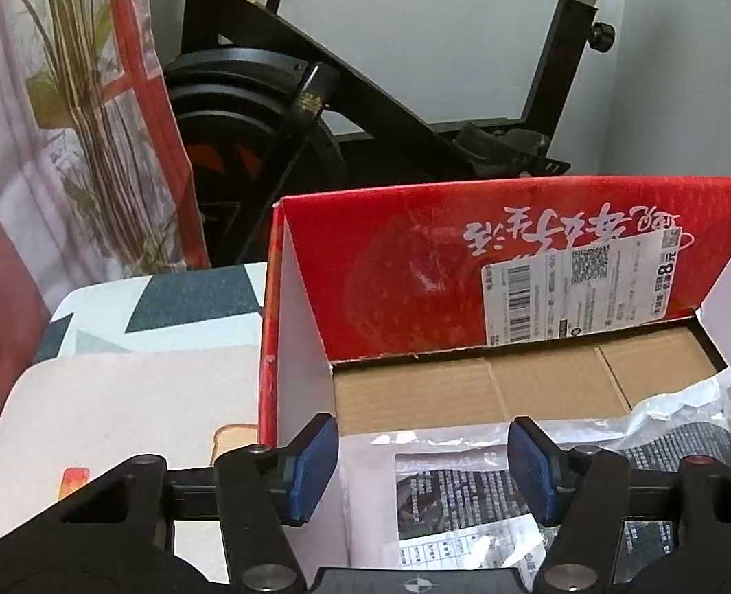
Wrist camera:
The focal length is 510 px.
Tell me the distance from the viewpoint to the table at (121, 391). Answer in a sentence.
The z-distance from the camera to the table at (121, 391) is 32.5 cm.
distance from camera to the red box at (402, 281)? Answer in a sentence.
From the lens, the red box at (402, 281) is about 27.5 cm away.
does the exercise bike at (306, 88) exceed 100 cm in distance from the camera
No
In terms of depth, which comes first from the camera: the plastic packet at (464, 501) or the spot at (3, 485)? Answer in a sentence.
Of the plastic packet at (464, 501) and the spot at (3, 485), the camera is closer to the plastic packet at (464, 501).
